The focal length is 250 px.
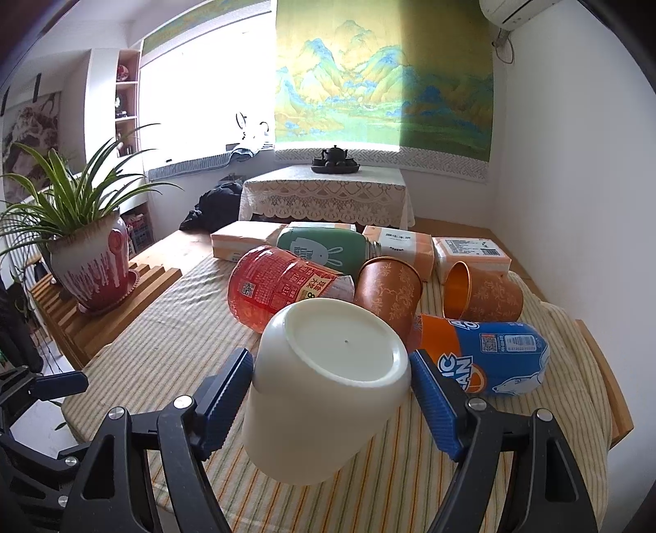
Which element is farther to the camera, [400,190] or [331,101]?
[331,101]

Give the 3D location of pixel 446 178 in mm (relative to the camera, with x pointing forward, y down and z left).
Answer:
(1432, -698, -769)

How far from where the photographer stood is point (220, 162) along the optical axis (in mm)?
1644

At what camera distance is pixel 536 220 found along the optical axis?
0.930 meters

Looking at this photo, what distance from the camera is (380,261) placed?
253 mm

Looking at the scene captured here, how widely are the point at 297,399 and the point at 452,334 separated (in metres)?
0.134

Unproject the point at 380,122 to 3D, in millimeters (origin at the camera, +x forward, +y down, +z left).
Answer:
(1339, -1022, -322)

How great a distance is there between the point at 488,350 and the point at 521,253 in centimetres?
133.2

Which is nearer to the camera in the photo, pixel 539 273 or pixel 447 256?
pixel 447 256

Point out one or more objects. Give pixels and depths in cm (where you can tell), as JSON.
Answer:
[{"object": "white cup", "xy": [328, 385], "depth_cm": 8.2}, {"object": "potted plant", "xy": [88, 262]}, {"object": "desk", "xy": [135, 361], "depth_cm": 20.7}, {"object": "orange-and-blue bottle", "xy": [488, 361], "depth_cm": 15.5}, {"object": "red bottle", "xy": [279, 287], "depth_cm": 20.2}, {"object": "green bottle", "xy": [324, 250], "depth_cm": 28.5}]

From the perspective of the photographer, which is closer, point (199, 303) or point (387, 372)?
point (387, 372)

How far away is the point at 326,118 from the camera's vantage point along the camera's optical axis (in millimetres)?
1393

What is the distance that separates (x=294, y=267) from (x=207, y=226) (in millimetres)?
1392

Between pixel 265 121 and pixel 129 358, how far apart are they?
2.483m

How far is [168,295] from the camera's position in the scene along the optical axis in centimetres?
31.2

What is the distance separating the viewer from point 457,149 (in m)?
1.308

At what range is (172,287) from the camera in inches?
13.02

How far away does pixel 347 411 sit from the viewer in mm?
80
